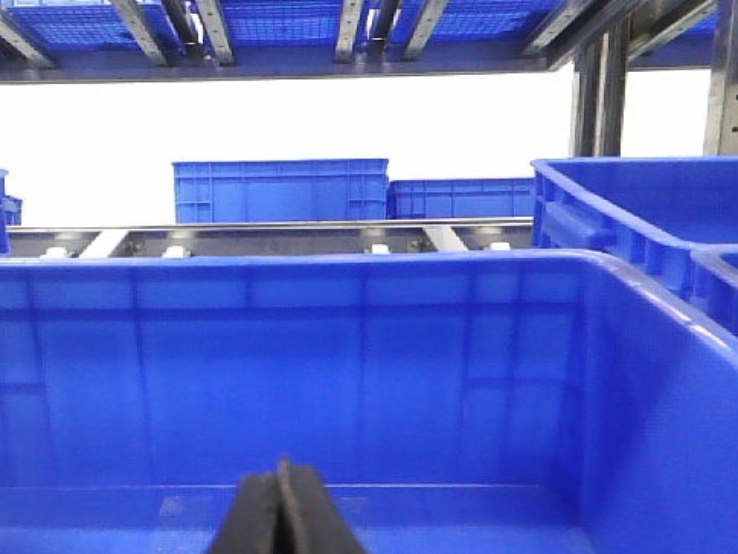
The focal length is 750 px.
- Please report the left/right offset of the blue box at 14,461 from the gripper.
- Left: 6.8 in
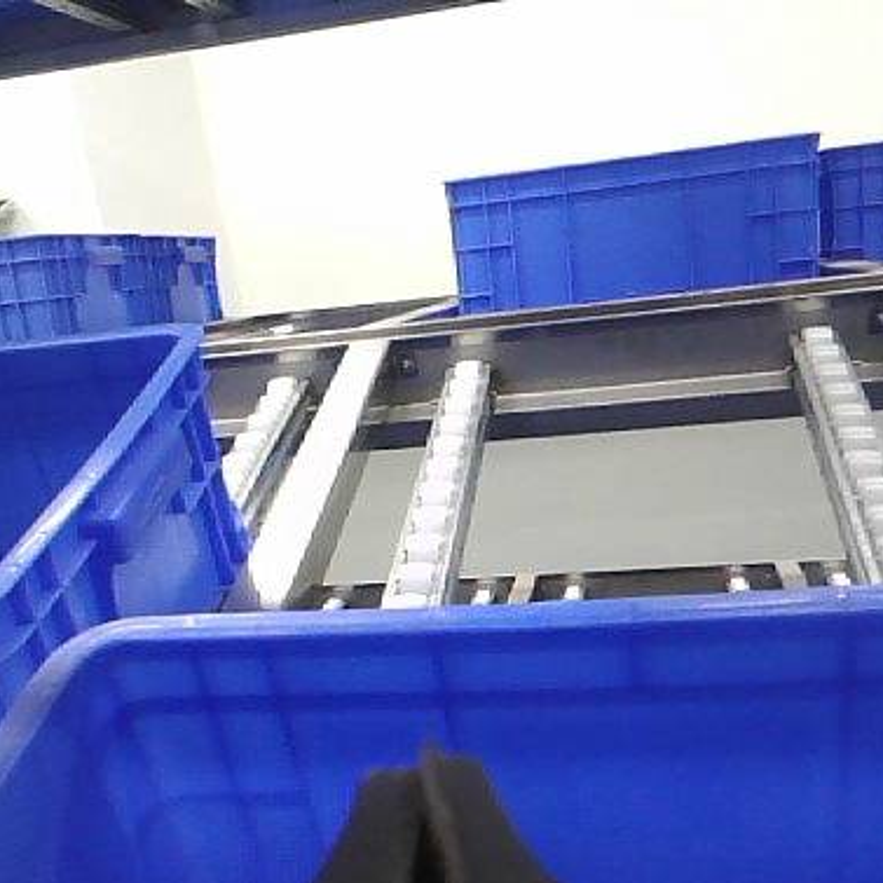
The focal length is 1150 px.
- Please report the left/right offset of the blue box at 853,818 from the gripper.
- Right: 6.4 in
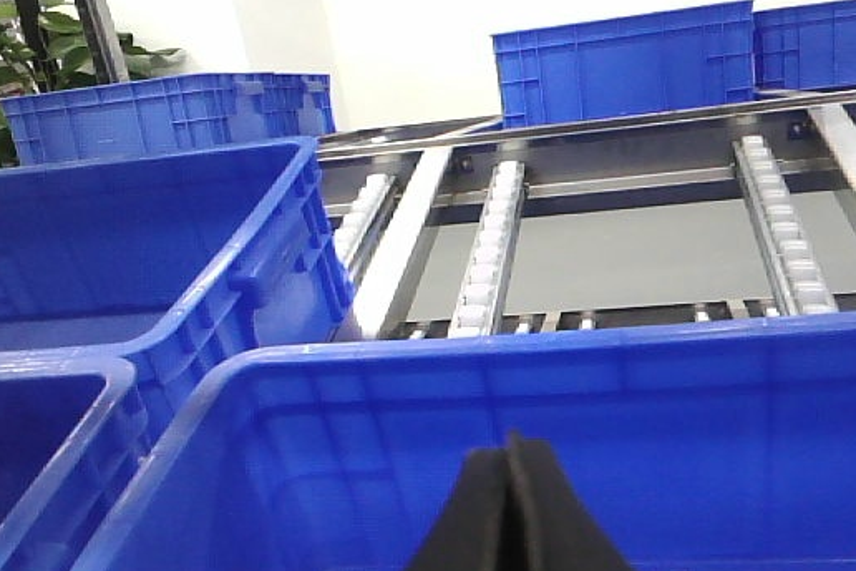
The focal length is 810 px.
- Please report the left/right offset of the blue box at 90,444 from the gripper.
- Left: 7.8 in
